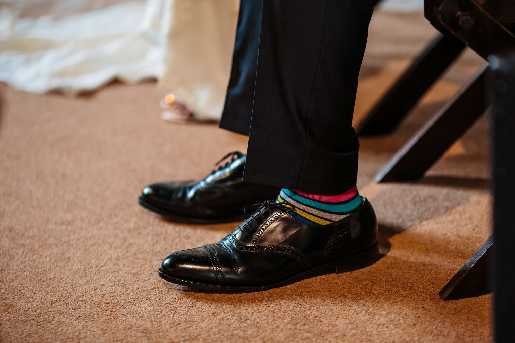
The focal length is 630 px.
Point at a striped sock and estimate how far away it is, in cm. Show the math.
Position in the image: (320, 205)
Endpoints: (277, 200), (358, 205)
Size in the image = √((358 - 277)² + (205 - 200)²) = 81 px
True size ≈ 10.6 cm
Distance from the camera = focal length × true size / size in the image = 630 × 10.6 / 81 = 82.4 cm
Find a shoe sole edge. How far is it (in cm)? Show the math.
Position in the image: (312, 272)
Endpoints: (160, 277), (380, 257)
Size in the image = √((380 - 160)² + (277 - 257)²) = 221 px
True size ≈ 29.2 cm
Distance from the camera = focal length × true size / size in the image = 630 × 29.2 / 221 = 83.2 cm
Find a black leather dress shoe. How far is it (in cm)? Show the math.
Position in the image: (276, 252)
Endpoints: (158, 272), (376, 234)
Size in the image = √((376 - 158)² + (272 - 234)²) = 221 px
True size ≈ 28.4 cm
Distance from the camera = focal length × true size / size in the image = 630 × 28.4 / 221 = 81.0 cm
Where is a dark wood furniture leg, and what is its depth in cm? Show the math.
Position in the image: (439, 132)
Endpoints: (383, 182), (487, 64)
Size in the image = √((487 - 383)² + (182 - 64)²) = 157 px
True size ≈ 26.5 cm
Distance from the camera = focal length × true size / size in the image = 630 × 26.5 / 157 = 106.3 cm
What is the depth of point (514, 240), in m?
0.586
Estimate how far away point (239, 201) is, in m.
0.953
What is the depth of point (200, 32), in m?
1.399
